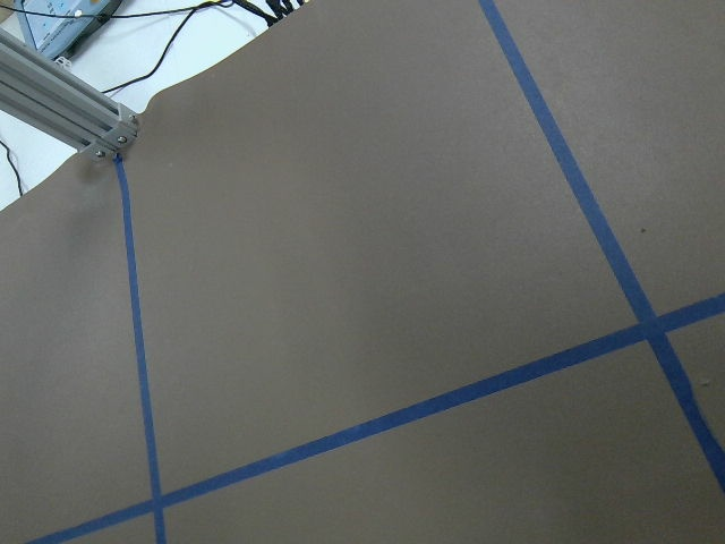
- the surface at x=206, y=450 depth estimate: 42 centimeters.
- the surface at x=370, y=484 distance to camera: 36 centimeters.
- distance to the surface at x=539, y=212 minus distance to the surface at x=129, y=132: -21 centimeters.
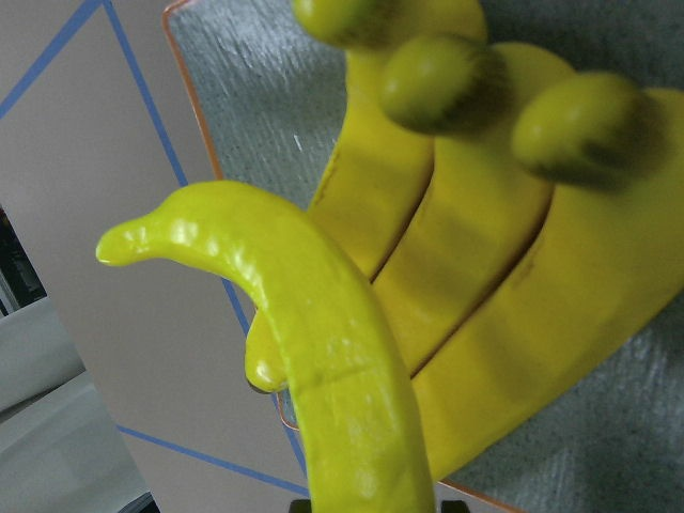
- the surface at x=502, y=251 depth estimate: 14 centimeters.
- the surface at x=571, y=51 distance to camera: 13 centimeters.
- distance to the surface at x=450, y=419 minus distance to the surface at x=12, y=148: -34 centimeters.
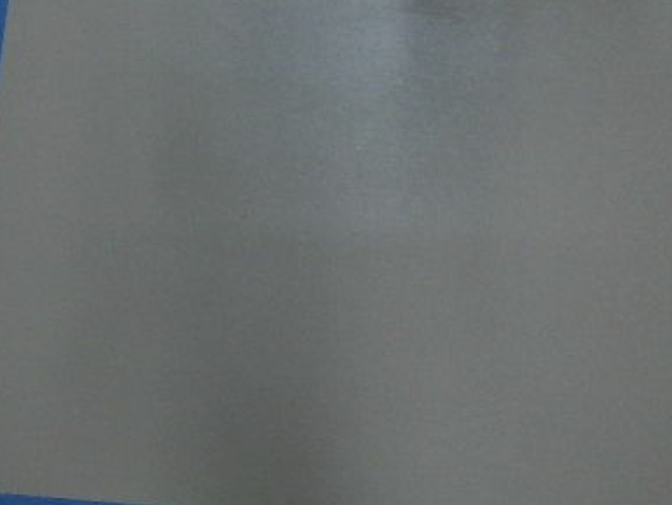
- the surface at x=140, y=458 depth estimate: 42 centimeters.
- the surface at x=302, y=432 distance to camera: 42 centimeters.
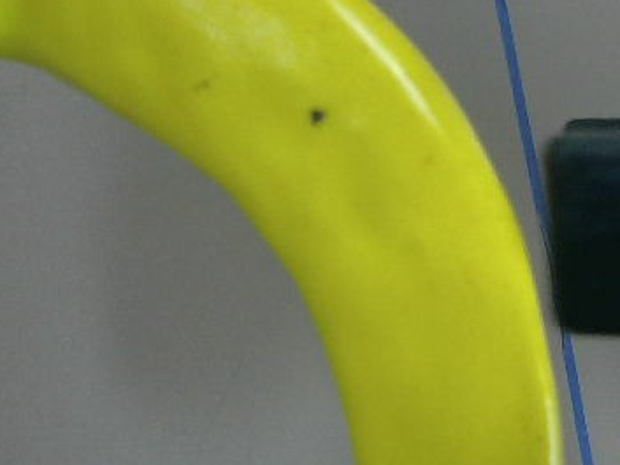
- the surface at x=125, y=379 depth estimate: 35 centimeters.
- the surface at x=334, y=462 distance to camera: 41 centimeters.
